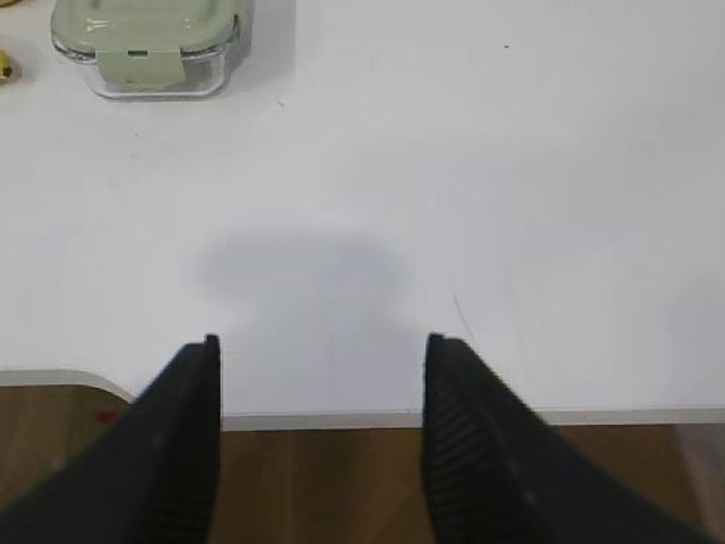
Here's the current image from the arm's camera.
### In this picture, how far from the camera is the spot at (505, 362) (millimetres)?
349

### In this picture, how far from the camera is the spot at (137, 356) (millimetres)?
342

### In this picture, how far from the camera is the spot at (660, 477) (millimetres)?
1117

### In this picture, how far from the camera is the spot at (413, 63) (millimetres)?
456

